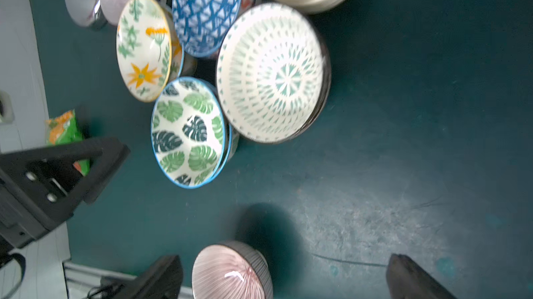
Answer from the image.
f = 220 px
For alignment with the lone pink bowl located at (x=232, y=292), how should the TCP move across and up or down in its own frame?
5.6 cm to the left, 20.5 cm down

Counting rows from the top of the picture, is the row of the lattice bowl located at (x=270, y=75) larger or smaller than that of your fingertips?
smaller

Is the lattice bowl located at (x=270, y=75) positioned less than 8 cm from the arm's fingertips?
no

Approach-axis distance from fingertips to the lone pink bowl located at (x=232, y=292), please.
approximately 11.7 cm

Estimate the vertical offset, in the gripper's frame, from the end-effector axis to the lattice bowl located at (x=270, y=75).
3.9 cm up

